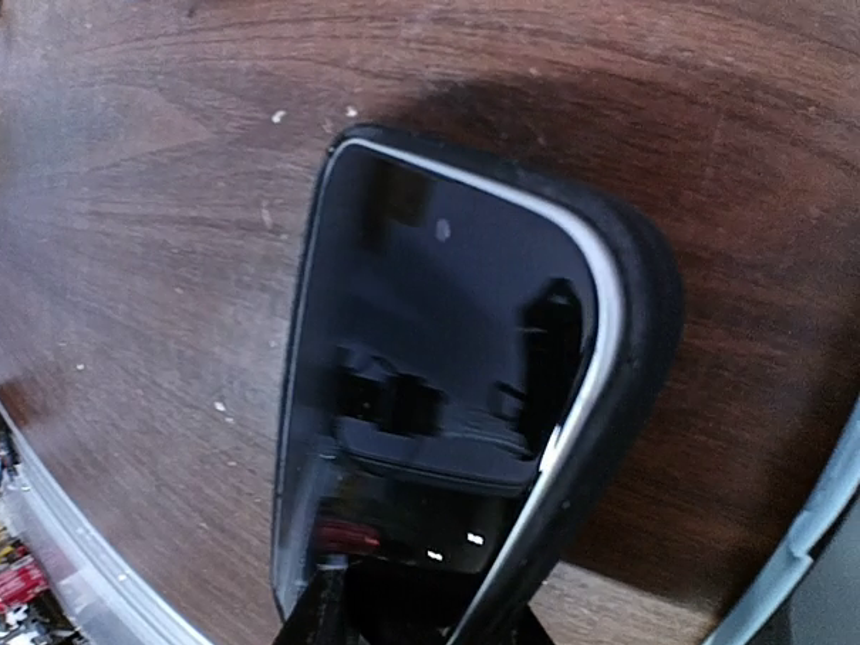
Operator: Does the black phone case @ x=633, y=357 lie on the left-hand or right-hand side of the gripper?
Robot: Right.
